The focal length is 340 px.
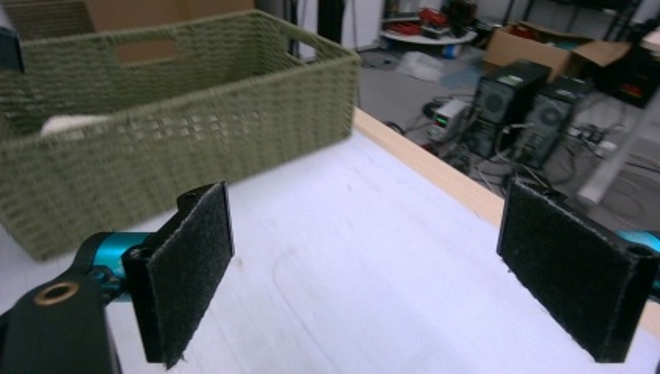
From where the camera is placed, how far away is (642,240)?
0.235 feet

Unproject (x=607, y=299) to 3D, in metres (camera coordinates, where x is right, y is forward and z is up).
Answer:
(0.055, 0.066, -0.022)

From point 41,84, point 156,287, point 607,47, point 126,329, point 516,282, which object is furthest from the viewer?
point 607,47

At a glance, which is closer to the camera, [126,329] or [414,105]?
[126,329]

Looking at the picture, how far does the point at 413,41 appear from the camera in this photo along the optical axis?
8.416 ft

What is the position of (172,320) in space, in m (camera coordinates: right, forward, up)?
(-0.032, 0.068, -0.027)

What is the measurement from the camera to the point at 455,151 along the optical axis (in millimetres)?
1591

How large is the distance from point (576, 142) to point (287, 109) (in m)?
1.87

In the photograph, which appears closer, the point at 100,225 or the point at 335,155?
the point at 100,225

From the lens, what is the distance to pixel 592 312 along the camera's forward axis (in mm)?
69

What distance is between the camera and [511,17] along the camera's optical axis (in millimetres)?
2700

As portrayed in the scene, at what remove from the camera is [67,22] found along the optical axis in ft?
7.39

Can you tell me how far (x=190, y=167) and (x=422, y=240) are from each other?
0.826 feet

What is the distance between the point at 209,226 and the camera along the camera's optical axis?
0.278ft

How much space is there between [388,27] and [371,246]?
2.73 meters

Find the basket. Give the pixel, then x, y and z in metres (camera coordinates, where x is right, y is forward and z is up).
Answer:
(179,117), at (-0.140, 0.315, 0.064)

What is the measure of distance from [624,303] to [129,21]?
1911 millimetres

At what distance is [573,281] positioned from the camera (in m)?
0.07
